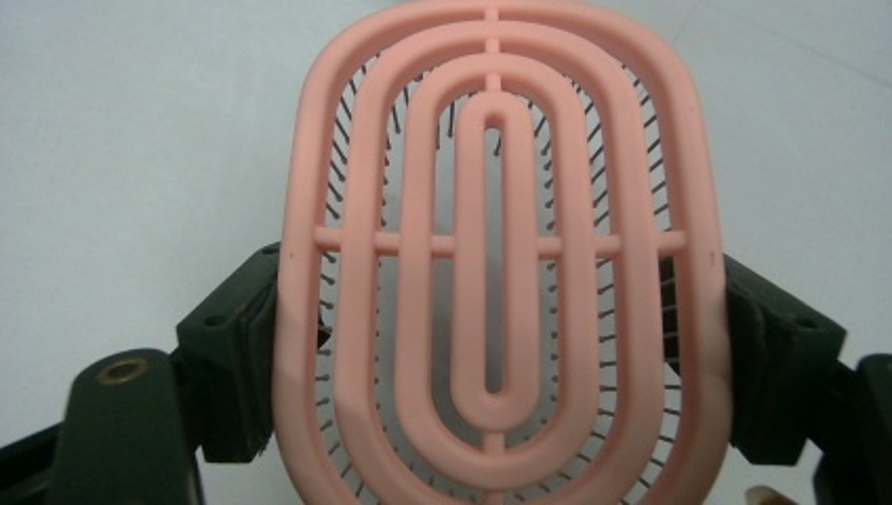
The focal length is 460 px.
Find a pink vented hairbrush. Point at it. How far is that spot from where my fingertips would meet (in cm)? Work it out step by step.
Where the fingertips would meet: pixel (481, 278), depth ≈ 11.2 cm
Pink vented hairbrush: pixel (505, 426), depth ≈ 6.5 cm
Ahead = object depth − fingertip depth = 6.5 − 11.2 = -4.7 cm
Right of the fingertips ≈ 0.0 cm
Down from the fingertips ≈ 1.8 cm
Distance = √(ahead² + right² + down²) = √((-4.7)² + 0.0² + 1.8²) = 5.0 cm
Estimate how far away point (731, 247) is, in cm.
15.9
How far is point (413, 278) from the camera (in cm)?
7.0
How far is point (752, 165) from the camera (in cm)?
17.1
